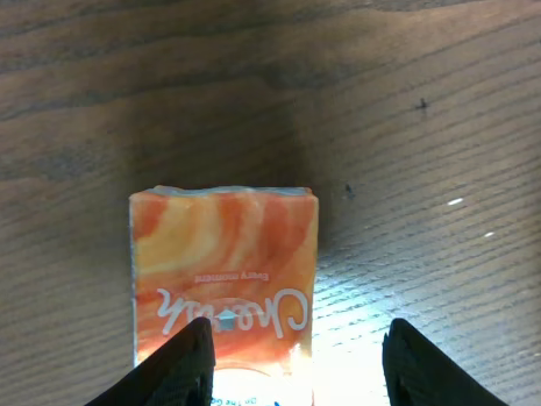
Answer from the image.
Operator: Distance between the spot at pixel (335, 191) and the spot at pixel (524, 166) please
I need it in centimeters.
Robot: 6.8 cm or so.
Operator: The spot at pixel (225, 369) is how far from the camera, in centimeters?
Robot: About 10.2 cm from the camera.
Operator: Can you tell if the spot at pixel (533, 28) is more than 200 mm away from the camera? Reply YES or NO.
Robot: NO
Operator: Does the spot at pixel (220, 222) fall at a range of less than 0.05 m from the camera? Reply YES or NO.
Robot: NO
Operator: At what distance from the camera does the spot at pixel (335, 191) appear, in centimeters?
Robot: 13.0 cm, roughly.
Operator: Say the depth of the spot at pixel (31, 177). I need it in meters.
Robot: 0.130 m from the camera.
